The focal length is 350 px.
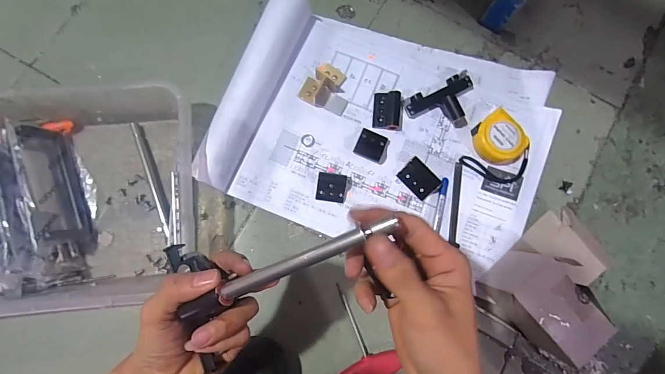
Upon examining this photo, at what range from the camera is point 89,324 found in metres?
0.471

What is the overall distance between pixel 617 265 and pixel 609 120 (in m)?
0.213

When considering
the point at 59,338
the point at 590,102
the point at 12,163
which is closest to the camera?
the point at 12,163

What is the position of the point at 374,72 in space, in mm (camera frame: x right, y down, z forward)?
(61, -170, 511)

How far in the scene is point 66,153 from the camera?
468 mm

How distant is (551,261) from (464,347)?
0.776 feet

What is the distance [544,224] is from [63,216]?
642 millimetres

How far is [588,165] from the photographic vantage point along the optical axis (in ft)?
1.660

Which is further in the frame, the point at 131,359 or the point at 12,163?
the point at 12,163

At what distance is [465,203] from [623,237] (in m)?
0.230

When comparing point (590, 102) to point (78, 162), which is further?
point (590, 102)

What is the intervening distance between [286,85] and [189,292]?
0.336 m

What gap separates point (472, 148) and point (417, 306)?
351 millimetres

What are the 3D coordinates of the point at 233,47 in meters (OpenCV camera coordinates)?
(-0.149, -0.211, 0.520)

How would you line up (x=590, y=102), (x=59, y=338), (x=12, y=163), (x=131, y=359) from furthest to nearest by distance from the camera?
(x=590, y=102) → (x=59, y=338) → (x=12, y=163) → (x=131, y=359)

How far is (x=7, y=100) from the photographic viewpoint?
0.414 metres

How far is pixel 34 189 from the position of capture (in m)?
0.418

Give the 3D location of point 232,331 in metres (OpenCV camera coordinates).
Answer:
(-0.076, 0.109, 0.261)

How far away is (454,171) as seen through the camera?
0.499 meters

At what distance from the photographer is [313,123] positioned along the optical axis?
0.495m

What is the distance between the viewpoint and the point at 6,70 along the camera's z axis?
0.471 metres

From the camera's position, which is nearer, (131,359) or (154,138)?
(131,359)

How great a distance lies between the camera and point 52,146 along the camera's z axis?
1.506 ft
